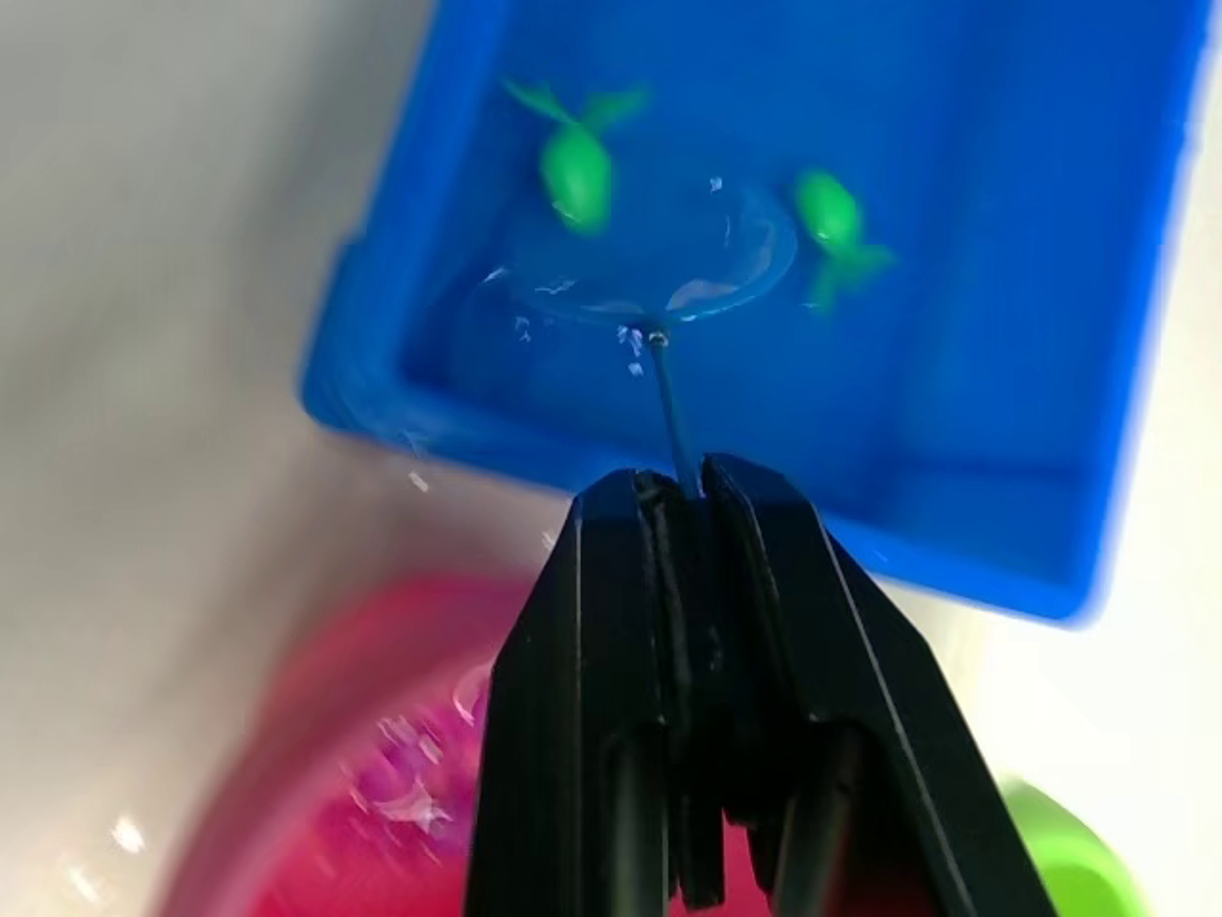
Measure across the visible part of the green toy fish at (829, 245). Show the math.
Real span ≈ 3.3 cm
Edges: (794, 194), (858, 286)
Apparent span = √((858 - 794)² + (286 - 194)²) = 112 px
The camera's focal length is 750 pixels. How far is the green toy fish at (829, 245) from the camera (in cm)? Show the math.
Depth = focal length · real span / apparent span = 750 · 3.3 / 112 = 22.1 cm
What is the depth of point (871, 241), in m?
0.225
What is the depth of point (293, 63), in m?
0.183
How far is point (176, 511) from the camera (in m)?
0.178
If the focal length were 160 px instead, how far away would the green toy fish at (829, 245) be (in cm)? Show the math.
Depth = focal length · real span / apparent span = 160 · 3.3 / 112 = 4.7 cm
